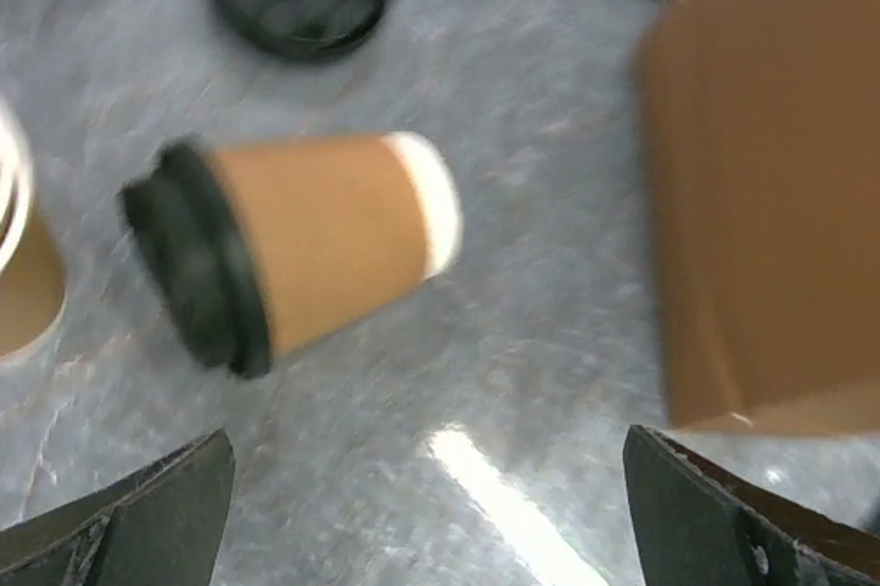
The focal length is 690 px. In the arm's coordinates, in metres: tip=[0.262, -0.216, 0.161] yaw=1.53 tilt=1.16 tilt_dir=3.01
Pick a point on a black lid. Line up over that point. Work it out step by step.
Black lid: pixel (177, 210)
Going straight down, the gripper lands at: (363, 499)
Gap right in the image ≈ -0.069 m
Gap up in the image ≈ 0.083 m
Image right, in the arm's axes = (cos(yaw), sin(yaw)) = (cos(1.53), sin(1.53)) = (0.041, 0.999)
Image up, in the arm's axes = (-sin(yaw), cos(yaw)) = (-0.999, 0.041)
Move = gap right × image right + gap up × image up = -0.069 × (0.041, 0.999) + 0.083 × (-0.999, 0.041) = (-0.086, -0.066) m
New position = tip + move = (0.262, -0.216) + (-0.086, -0.066) = (0.176, -0.282) m
Distance to move = √((-0.086)² + (-0.066)²) = 0.108 m
Lined up before the move (within 0.02 m)? 0.108 ≥ 0.02, so no
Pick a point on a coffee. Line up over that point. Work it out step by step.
Coffee: pixel (275, 242)
Going straight down, the gripper lands at: (363, 499)
Gap right in the image ≈ -0.039 m
Gap up in the image ≈ 0.074 m
Image right, in the arm's axes = (cos(yaw), sin(yaw)) = (cos(1.53), sin(1.53)) = (0.041, 0.999)
Image up, in the arm's axes = (-sin(yaw), cos(yaw)) = (-0.999, 0.041)
Move = gap right × image right + gap up × image up = -0.039 × (0.041, 0.999) + 0.074 × (-0.999, 0.041) = (-0.076, -0.036) m
New position = tip + move = (0.262, -0.216) + (-0.076, -0.036) = (0.186, -0.252) m
Distance to move = √((-0.076)² + (-0.036)²) = 0.084 m
Lined up before the move (within 0.02 m)? 0.084 ≥ 0.02, so no
